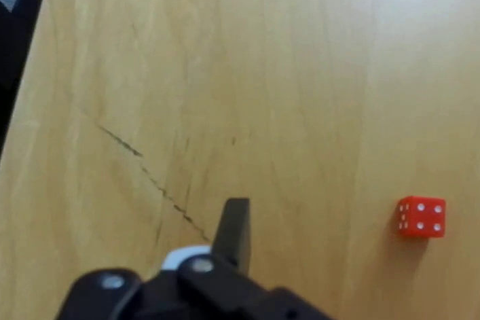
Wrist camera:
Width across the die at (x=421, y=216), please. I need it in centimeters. About 1.9cm.
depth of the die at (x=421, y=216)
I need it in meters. About 0.201m.
